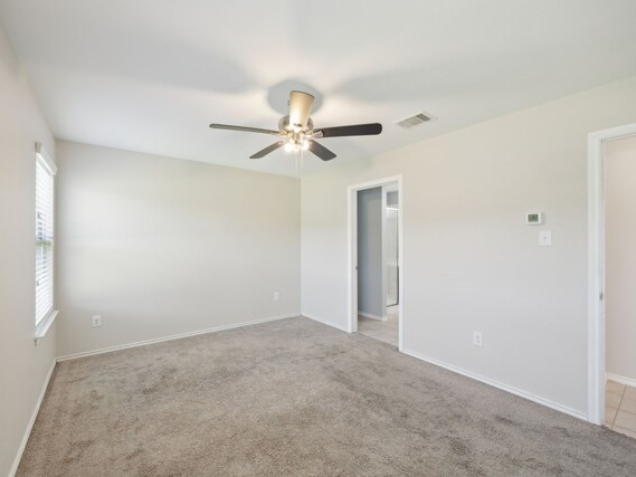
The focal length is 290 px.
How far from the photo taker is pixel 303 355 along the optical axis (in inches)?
131

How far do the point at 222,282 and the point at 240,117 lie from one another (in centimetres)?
251

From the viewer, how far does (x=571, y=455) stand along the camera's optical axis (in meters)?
1.87

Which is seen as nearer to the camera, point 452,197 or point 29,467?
point 29,467

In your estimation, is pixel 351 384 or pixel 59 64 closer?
pixel 59 64

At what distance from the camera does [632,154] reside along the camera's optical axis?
110 inches

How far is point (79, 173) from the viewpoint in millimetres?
3176

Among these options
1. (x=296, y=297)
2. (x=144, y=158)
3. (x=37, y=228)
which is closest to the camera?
(x=37, y=228)

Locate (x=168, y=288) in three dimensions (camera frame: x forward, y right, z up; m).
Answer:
(3.77, -1.99, -0.66)

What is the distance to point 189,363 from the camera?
3.05m

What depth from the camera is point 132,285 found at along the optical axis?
3.51 m

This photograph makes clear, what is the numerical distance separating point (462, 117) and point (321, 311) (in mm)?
3260

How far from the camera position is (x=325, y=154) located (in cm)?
261

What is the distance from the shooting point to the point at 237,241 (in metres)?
4.38

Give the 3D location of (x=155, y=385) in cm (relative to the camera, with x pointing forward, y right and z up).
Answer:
(258, -147, -133)

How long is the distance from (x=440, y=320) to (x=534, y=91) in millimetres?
2172

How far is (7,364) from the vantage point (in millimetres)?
1535

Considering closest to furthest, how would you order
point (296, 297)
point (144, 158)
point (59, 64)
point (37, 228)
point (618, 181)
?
point (59, 64) → point (37, 228) → point (618, 181) → point (144, 158) → point (296, 297)

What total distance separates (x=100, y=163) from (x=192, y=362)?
2511 mm

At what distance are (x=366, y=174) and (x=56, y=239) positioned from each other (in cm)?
368

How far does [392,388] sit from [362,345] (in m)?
1.04

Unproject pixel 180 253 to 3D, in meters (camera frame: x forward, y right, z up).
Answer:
(3.88, -1.87, -0.20)

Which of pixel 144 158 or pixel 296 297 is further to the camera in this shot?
pixel 296 297
